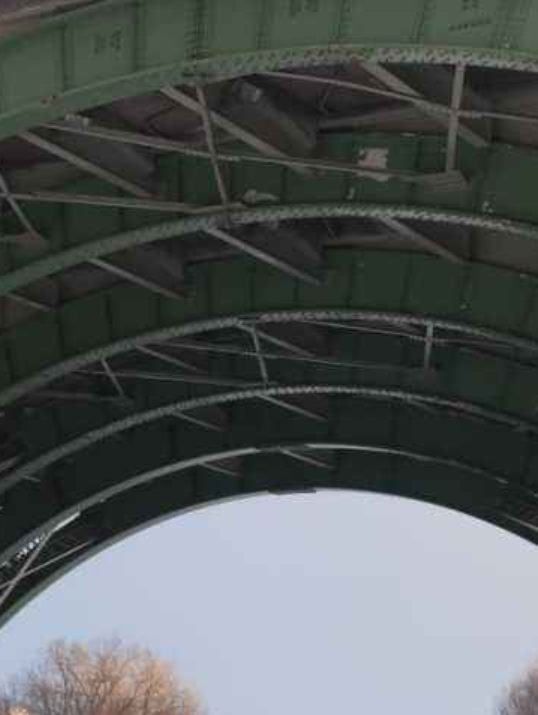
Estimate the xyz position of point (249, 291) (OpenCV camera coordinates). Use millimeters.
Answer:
(-305, -1040, 28783)

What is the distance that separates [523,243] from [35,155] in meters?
7.43

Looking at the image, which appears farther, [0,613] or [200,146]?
[0,613]

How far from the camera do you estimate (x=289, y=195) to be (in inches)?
955

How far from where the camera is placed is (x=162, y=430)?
4043 cm

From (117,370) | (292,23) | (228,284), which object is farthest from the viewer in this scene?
(117,370)

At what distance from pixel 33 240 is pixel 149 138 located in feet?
14.2

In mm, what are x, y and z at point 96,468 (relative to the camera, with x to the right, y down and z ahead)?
(-3909, 2522, 41344)

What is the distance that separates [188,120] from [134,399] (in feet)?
41.0

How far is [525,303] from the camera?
1087 inches

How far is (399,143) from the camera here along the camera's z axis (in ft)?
76.8

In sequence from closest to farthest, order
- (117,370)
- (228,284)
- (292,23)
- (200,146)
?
(292,23) < (200,146) < (228,284) < (117,370)

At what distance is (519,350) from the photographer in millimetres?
32951

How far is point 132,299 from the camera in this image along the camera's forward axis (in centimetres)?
2990

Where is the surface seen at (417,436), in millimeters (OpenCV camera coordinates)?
(3139, 1680, 38265)

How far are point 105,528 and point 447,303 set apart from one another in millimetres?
20358

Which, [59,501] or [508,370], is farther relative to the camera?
[59,501]

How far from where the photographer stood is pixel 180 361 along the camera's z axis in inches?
1359

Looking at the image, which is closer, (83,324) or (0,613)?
(83,324)

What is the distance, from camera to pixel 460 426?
38325 millimetres

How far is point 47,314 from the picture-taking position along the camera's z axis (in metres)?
31.0

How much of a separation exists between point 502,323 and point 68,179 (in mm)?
6925

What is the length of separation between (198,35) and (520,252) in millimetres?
9956
